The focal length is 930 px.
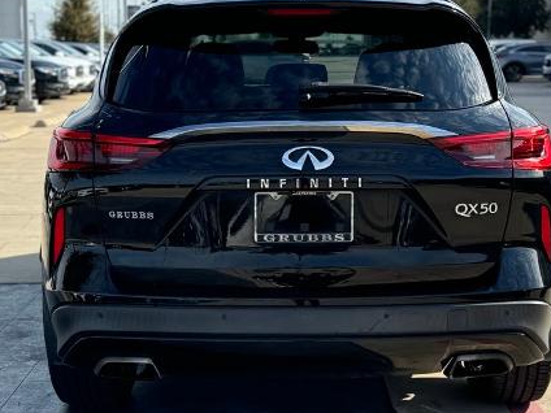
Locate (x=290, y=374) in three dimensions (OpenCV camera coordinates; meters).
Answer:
(0.05, 0.60, 3.33)

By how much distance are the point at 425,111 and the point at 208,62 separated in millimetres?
838

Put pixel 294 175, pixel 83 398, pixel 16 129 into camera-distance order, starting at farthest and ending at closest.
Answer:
pixel 16 129 > pixel 83 398 > pixel 294 175

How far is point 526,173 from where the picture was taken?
11.0 feet

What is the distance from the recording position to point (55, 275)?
11.4 feet

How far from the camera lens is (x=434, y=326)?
3.22 m

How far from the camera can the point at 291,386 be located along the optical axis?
179 inches

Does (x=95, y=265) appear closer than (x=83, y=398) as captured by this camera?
Yes

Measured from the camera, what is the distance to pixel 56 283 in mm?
3459

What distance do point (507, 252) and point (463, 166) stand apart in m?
0.36

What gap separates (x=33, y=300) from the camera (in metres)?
5.98

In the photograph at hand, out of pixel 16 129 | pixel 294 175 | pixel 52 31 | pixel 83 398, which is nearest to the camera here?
pixel 294 175

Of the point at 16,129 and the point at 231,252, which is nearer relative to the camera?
the point at 231,252

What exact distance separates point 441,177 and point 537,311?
2.02ft

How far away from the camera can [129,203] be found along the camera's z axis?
10.8 feet

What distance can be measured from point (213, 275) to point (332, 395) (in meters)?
1.44

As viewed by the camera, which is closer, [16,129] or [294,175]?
[294,175]

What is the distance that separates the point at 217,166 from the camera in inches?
126

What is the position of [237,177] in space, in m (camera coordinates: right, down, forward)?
(-0.13, -0.10, 3.20)

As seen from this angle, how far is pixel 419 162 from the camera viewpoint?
3.22 metres

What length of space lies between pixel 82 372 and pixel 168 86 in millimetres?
1314

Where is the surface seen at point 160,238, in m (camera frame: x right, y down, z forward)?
(-0.40, 0.11, 3.27)

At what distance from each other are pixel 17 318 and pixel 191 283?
2.69 m
